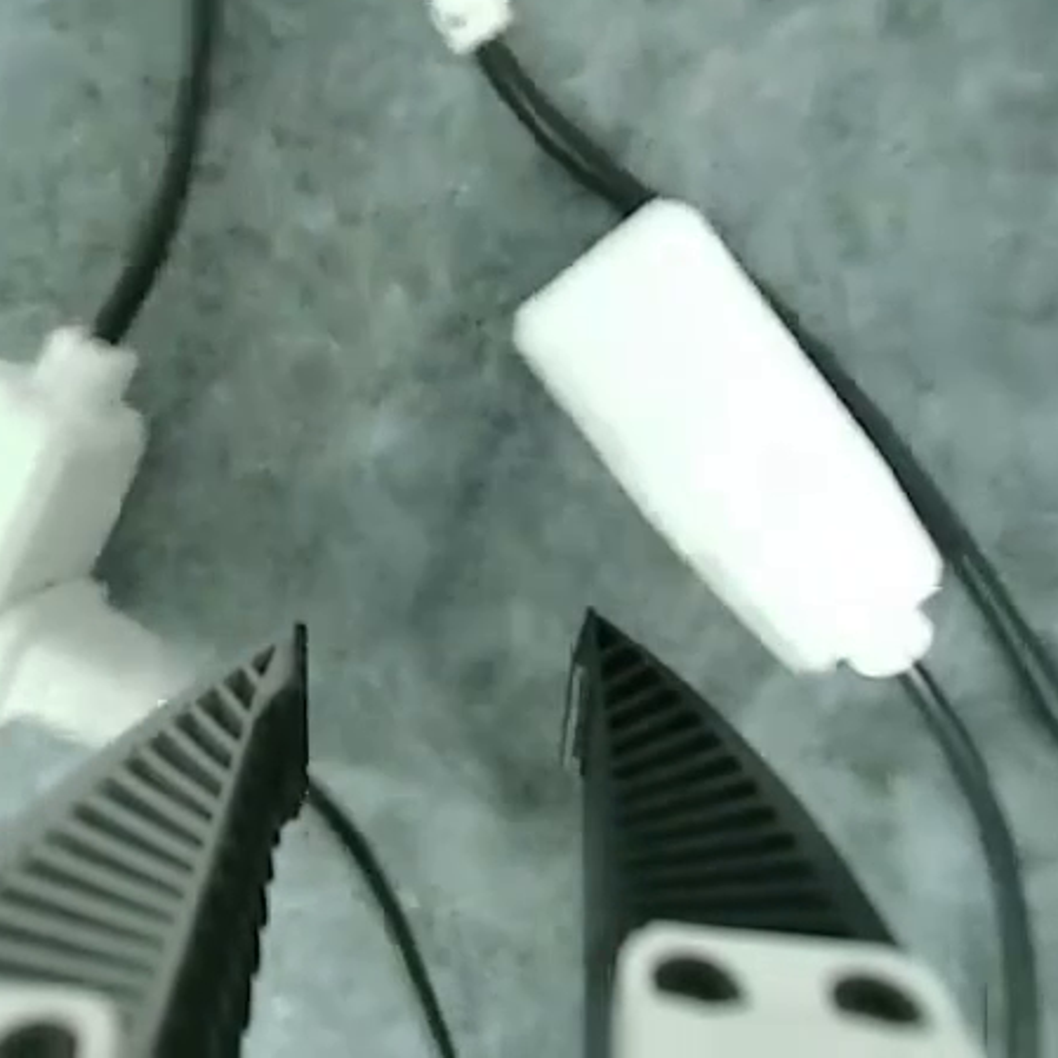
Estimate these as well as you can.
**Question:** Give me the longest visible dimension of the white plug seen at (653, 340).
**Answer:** roughly 5.6 centimetres

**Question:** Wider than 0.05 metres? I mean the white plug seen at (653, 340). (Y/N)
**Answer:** N

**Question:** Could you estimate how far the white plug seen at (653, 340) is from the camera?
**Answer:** roughly 11.1 centimetres

